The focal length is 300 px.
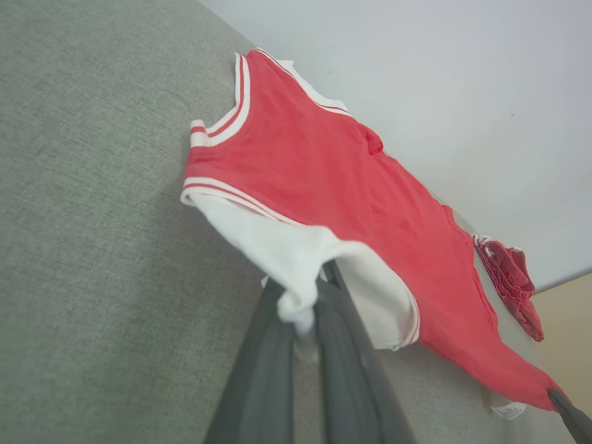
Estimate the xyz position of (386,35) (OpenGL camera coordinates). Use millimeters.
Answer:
(168, 347, -560)

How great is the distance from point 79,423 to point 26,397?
0.071ft

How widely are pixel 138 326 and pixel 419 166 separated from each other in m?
0.768

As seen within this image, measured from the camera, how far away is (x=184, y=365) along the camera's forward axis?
0.139m

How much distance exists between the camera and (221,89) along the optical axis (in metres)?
0.257

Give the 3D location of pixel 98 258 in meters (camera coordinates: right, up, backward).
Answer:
(-0.092, -0.017, -0.137)

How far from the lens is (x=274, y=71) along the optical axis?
33.1 centimetres

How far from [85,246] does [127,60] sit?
141 millimetres

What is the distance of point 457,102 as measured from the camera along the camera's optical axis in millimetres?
652

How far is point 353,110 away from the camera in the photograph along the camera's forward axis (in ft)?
2.171

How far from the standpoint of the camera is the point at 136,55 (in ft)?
0.695

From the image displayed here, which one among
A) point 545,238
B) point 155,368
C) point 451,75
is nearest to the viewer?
point 155,368

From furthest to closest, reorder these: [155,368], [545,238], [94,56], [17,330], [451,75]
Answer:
[545,238]
[451,75]
[94,56]
[155,368]
[17,330]

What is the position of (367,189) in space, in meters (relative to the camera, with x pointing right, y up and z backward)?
(0.081, 0.037, -0.336)

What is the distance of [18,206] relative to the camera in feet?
0.414

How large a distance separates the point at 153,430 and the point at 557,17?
0.822 metres

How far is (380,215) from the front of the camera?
331 mm

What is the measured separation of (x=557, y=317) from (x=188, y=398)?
4.407ft

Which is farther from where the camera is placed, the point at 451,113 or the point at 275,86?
the point at 451,113

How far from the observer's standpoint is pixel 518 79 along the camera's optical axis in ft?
2.013

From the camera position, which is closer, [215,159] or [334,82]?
[215,159]

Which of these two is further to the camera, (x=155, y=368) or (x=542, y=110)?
(x=542, y=110)

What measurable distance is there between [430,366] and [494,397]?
124mm
